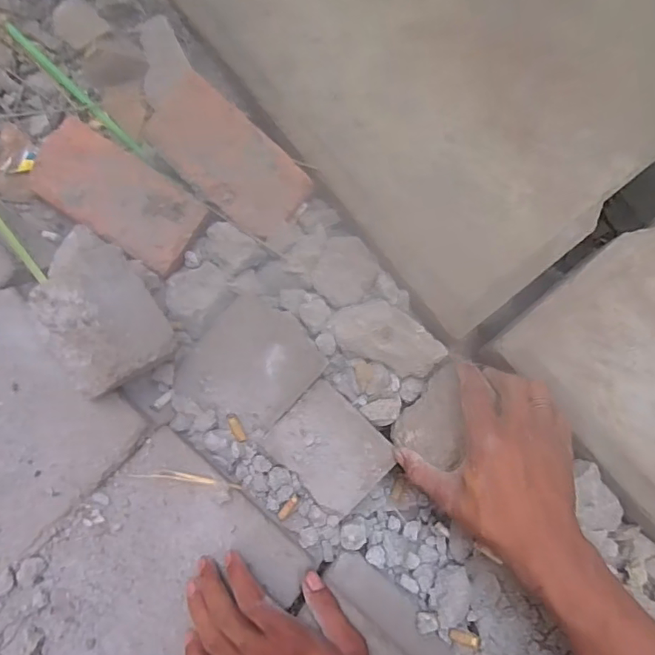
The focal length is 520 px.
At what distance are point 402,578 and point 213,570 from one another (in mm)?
176

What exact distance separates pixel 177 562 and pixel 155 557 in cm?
1.9

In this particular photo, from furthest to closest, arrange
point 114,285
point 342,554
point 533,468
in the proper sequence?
1. point 342,554
2. point 114,285
3. point 533,468

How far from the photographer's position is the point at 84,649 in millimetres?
405

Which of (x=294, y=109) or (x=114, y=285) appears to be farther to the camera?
(x=294, y=109)

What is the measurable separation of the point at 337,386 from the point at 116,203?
0.27m

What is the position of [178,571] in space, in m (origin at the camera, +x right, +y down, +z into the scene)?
(-0.126, 0.207, 0.428)

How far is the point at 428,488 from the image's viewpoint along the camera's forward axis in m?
0.41

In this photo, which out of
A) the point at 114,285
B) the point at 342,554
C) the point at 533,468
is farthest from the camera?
the point at 342,554

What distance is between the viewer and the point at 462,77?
0.49 m

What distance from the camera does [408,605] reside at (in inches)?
17.85

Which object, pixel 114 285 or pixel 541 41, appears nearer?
pixel 114 285

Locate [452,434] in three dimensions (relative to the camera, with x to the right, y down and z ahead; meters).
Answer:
(0.105, 0.091, 0.437)

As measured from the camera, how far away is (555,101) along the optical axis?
1.602 ft

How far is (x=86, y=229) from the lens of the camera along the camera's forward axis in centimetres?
47.8

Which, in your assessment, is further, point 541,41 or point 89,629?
point 541,41

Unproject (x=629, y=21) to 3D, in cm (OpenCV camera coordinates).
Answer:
(27.9, -28.2, 50.4)

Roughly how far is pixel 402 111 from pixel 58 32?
0.35 m

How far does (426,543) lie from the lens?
0.49m

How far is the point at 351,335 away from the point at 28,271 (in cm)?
29.8

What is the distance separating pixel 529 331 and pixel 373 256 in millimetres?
152

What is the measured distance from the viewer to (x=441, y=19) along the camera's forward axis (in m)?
0.50

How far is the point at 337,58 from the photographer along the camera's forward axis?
19.37 inches
